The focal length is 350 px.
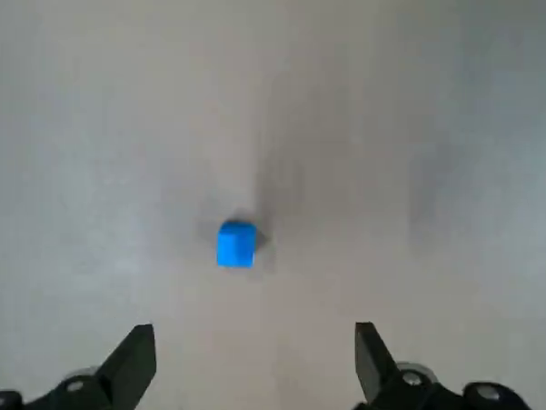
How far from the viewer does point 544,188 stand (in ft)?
0.642

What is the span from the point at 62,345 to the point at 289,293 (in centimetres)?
15.6

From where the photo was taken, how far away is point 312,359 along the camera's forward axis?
0.762ft

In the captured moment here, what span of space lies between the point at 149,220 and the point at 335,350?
14.5cm

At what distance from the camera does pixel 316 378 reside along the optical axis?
23.6 cm

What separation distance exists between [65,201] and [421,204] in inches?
8.21

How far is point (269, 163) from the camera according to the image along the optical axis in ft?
0.655

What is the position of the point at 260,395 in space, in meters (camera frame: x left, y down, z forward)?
(0.009, 0.131, 0.241)

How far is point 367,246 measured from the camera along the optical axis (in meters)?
0.211

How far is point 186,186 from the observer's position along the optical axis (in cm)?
20.4

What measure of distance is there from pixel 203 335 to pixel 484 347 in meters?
0.182

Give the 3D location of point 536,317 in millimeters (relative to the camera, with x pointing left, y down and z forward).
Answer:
(-165, 70, 216)

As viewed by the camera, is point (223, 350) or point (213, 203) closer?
point (213, 203)

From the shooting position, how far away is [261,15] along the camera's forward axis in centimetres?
18.0

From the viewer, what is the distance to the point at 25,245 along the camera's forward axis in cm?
21.6

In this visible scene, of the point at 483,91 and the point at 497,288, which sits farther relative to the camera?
the point at 497,288

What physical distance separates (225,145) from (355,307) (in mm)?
128

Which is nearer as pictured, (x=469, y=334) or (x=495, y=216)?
(x=495, y=216)

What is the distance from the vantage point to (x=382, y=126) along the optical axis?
19.2 centimetres

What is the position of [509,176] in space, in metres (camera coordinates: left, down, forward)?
(-0.133, -0.016, 0.195)

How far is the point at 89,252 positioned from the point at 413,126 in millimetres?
205
